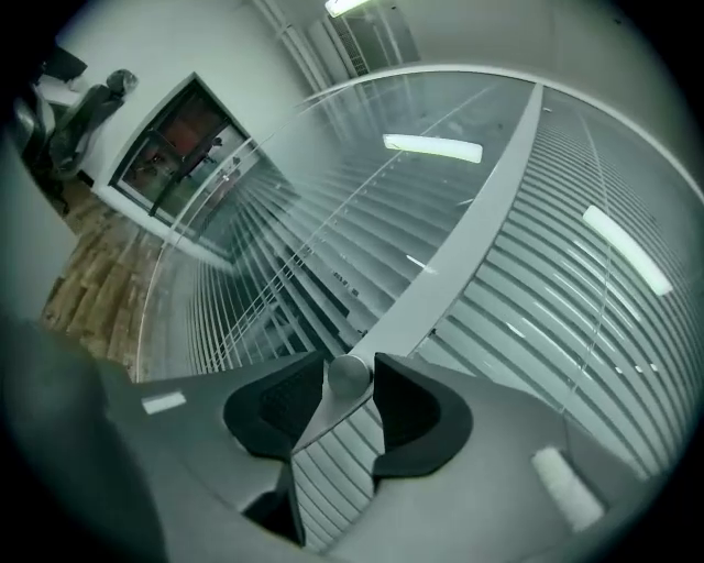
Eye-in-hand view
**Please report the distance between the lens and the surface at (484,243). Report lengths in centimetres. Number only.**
11.1

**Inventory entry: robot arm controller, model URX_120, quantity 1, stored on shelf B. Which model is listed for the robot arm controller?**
URX_120

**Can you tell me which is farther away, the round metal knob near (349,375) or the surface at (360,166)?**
surface at (360,166)

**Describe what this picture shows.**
A fisheye view from a gripper with two black fingers at a round grey knob on a pale upright frame, with glass and horizontal blinds around it and part of a room with a wood-look floor on the left.

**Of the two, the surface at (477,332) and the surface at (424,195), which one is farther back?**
surface at (424,195)

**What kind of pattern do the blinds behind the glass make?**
Parallel stripes

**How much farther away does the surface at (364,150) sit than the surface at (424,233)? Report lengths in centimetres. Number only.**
12.3

